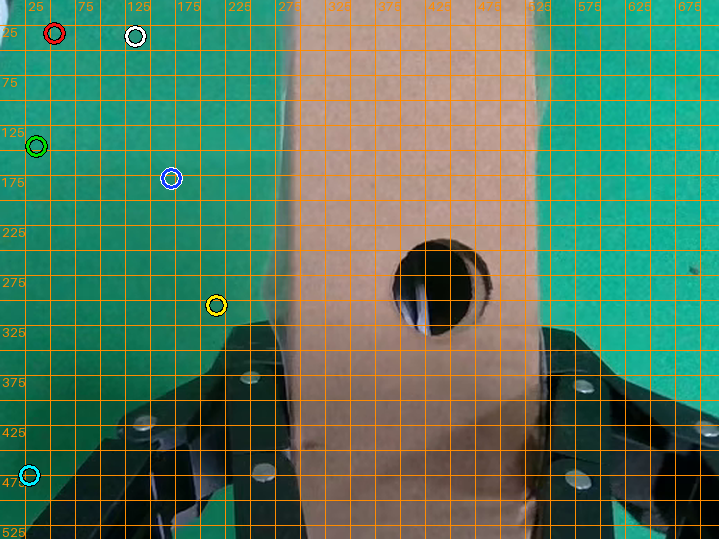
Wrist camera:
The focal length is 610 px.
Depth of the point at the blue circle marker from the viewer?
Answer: approx. 13.7 inches
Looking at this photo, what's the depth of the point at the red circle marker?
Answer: approx. 13.8 inches
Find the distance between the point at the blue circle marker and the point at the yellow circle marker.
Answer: approx. 3.1 inches
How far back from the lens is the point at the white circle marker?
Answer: approx. 14.0 inches
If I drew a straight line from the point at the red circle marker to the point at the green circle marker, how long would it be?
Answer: approx. 2.6 inches
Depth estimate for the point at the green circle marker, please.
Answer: approx. 13.5 inches
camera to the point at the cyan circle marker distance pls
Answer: approx. 12.6 inches
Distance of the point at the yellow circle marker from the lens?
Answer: approx. 13.3 inches
